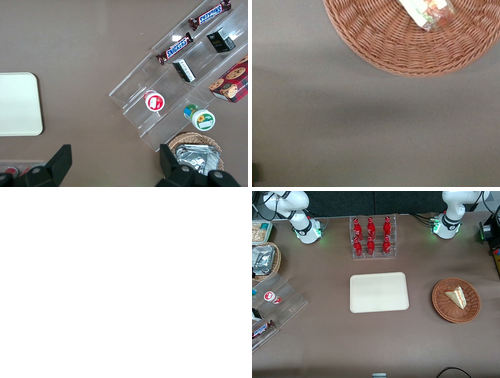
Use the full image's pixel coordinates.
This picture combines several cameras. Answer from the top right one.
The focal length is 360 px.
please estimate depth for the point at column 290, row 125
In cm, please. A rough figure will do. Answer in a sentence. Relative to the camera, the point at column 290, row 125 sits at a depth of 69 cm.
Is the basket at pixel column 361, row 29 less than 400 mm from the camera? no
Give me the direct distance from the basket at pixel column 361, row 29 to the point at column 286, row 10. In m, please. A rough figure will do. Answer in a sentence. The distance of the basket at pixel column 361, row 29 from the point at column 286, row 10 is about 0.13 m.
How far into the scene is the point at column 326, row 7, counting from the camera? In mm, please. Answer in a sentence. From the lens, the point at column 326, row 7 is about 552 mm away.
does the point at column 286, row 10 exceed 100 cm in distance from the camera no
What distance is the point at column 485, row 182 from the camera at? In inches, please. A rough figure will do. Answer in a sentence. The distance between the lens and the point at column 485, row 182 is 27 in.
